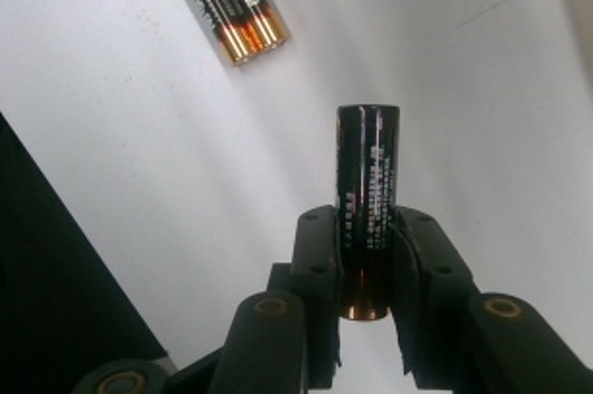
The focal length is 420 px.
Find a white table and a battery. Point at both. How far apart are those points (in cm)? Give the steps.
White table: at (518, 194), depth ≈ 21.7 cm
Battery: at (366, 207), depth ≈ 9.9 cm
Offset in the image plane ≈ 9.0 cm
Depth offset = 21.7 - 9.9 = 11.8 cm
Distance = √(offset in the image plane² + depth offset²) = √(9.0² + 11.8²) = 14.8 cm
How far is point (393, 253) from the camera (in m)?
0.105
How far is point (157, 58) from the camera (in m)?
0.194
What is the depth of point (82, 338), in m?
0.286
